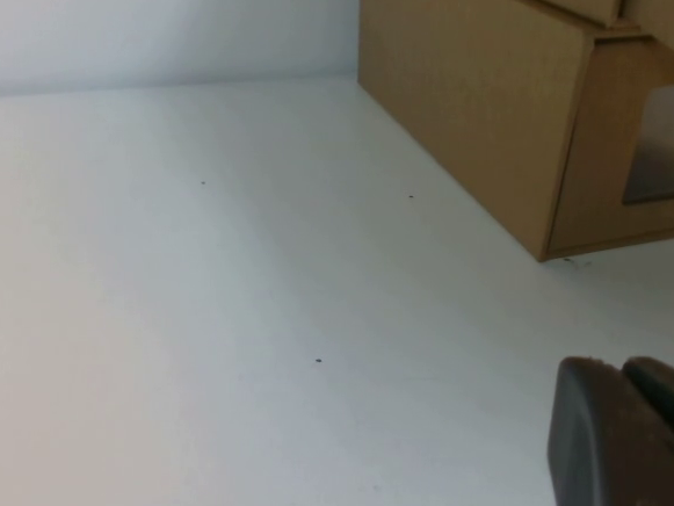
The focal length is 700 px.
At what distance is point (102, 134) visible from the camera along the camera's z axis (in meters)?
0.52

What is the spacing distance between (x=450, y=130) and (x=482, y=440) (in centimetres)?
24.1

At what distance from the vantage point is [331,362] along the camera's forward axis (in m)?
0.32

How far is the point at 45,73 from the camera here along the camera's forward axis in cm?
57.1

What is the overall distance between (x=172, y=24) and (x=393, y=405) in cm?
40.5

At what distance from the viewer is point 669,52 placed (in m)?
0.35

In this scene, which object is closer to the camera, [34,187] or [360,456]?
[360,456]

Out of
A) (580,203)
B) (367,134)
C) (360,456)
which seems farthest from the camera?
(367,134)

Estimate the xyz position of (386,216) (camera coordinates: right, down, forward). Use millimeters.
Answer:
(31, -23, 433)

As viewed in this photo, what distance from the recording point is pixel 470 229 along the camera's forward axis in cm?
42.2

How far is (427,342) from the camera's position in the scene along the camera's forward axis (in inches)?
13.13

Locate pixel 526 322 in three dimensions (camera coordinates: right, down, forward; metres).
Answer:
(0.094, 0.034, 0.348)

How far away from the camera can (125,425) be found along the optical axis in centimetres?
28.8

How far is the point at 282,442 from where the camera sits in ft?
0.92

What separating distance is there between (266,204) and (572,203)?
0.597 ft

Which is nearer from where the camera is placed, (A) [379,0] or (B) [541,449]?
(B) [541,449]

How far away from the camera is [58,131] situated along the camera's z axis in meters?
0.53

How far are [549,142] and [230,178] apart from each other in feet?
0.69

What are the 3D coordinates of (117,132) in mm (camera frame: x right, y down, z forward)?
(-163, -89, 526)

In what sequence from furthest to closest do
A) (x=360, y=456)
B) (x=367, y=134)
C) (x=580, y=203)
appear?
(x=367, y=134), (x=580, y=203), (x=360, y=456)

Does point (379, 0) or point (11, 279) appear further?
point (379, 0)

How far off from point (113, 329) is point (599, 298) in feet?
0.80

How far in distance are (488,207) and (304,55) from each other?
0.871 ft
